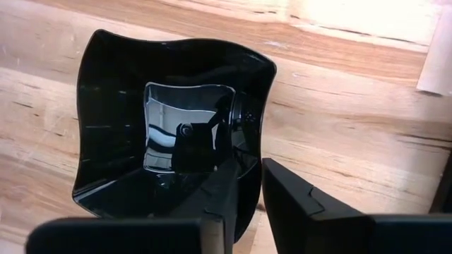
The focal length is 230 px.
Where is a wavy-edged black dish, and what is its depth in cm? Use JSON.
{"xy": [171, 94], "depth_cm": 12.9}
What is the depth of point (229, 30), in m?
0.129
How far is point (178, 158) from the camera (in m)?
0.132
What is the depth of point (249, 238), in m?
0.138
